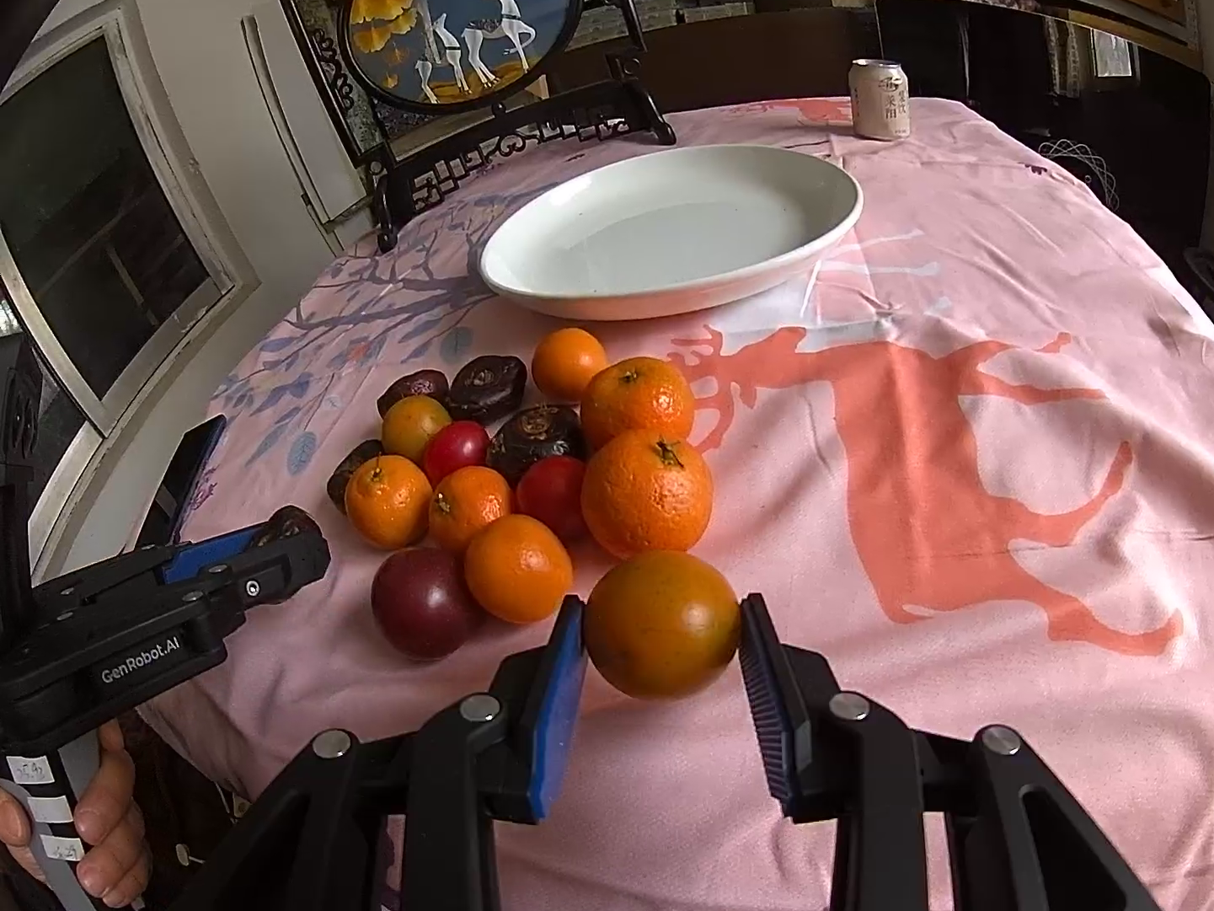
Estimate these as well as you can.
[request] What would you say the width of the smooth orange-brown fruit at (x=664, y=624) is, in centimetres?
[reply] The smooth orange-brown fruit at (x=664, y=624): about 3 cm.
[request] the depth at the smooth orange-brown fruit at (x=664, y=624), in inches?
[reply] Somewhere near 4 in.
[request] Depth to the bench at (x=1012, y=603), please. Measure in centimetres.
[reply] About 13 cm.
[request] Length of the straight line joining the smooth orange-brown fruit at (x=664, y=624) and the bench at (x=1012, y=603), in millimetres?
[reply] Around 115 mm.
